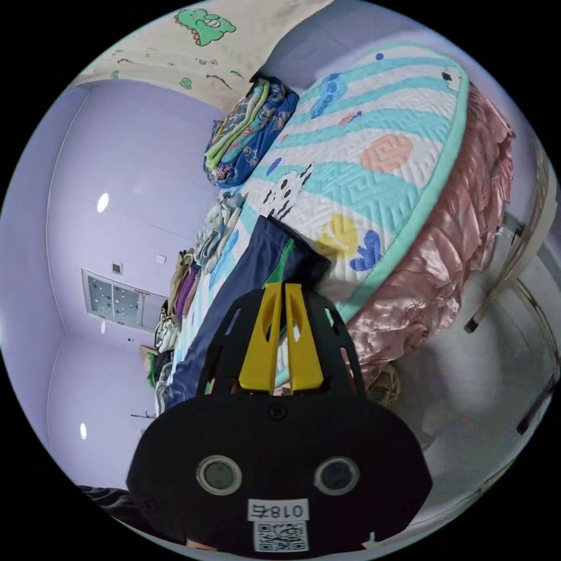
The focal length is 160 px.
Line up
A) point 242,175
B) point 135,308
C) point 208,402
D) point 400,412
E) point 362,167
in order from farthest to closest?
point 135,308
point 242,175
point 400,412
point 362,167
point 208,402

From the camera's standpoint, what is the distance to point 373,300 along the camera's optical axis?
0.649 feet

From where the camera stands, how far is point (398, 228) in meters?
0.154

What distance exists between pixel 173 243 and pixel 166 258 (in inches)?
9.34

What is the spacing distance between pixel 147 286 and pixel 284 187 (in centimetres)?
254.9

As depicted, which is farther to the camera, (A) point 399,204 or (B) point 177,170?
(B) point 177,170

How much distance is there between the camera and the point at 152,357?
2506mm

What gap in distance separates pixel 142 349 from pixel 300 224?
12.697ft

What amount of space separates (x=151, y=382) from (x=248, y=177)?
377.6 cm

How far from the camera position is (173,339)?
1132 mm

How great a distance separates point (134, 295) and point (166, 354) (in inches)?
61.92

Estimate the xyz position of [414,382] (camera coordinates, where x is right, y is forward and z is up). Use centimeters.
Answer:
(55.1, 47.7, -39.9)

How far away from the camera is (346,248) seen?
0.634 feet

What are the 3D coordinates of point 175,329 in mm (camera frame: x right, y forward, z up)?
(-819, 1095, -338)

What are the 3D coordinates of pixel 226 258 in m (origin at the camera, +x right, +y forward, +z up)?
(-0.204, 0.585, 0.104)

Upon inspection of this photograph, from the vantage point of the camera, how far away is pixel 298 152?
41.1cm

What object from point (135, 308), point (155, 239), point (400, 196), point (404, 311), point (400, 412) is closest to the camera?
point (400, 196)

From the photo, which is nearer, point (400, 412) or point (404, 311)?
point (404, 311)

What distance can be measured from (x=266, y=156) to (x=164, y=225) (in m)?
1.653

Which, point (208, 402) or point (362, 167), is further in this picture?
point (362, 167)

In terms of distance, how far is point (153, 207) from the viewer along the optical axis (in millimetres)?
1430

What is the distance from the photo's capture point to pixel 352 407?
0.045 m

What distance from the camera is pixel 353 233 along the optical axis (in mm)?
187
